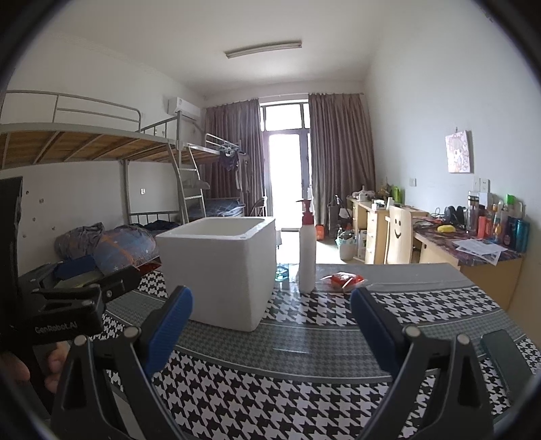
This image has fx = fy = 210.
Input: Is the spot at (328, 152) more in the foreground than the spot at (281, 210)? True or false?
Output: True
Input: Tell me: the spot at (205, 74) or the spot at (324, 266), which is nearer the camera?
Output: The spot at (324, 266)
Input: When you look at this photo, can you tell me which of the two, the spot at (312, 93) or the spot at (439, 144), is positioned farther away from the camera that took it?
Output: The spot at (312, 93)
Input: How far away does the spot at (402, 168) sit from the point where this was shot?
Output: ~2.10m
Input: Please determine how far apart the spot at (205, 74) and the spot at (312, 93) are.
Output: ~2.05m
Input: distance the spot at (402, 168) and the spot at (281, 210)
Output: ~2.47m
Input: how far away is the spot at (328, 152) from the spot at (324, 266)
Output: ~3.42m
